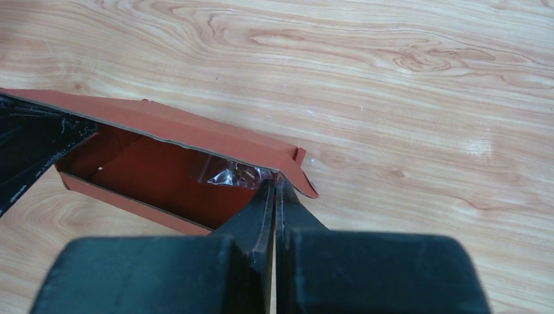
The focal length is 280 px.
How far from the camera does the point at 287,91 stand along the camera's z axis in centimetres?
23.1

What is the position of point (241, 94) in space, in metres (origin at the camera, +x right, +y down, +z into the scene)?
(-0.027, -0.050, 0.233)

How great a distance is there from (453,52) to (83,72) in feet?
1.06

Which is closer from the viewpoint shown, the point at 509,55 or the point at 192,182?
the point at 192,182

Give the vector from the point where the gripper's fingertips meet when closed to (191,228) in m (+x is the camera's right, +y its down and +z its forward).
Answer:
(-0.043, 0.025, 0.016)

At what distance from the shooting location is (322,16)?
0.25m

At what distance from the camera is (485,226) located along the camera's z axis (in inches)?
7.62

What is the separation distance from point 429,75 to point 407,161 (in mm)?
78

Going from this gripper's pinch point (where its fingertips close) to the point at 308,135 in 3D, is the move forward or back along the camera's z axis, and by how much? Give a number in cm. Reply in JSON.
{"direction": "forward", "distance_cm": 7.0}

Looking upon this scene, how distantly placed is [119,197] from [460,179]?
0.23 metres

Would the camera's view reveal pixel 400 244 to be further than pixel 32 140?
No

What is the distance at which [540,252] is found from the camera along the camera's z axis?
18.7 centimetres

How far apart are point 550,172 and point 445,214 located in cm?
8.5

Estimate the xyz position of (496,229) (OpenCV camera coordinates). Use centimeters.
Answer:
(15.4, 5.1, 19.3)

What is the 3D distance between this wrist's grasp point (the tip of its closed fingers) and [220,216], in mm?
44

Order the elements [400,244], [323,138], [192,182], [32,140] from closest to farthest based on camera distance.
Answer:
1. [400,244]
2. [32,140]
3. [192,182]
4. [323,138]

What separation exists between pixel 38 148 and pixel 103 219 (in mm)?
93

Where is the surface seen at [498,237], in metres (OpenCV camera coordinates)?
(0.154, 0.056, 0.191)

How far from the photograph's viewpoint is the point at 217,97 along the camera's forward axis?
23.3 centimetres

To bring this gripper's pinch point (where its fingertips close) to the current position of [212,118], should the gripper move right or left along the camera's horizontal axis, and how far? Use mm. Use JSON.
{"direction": "left", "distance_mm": 44}

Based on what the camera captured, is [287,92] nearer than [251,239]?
No

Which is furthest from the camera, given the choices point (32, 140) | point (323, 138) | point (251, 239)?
point (323, 138)

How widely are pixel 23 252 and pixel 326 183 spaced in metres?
0.23

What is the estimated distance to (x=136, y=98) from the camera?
0.773 feet

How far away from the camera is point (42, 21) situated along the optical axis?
0.869ft

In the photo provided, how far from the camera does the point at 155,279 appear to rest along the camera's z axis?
0.03m

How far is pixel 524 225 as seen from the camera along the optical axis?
19.3 cm
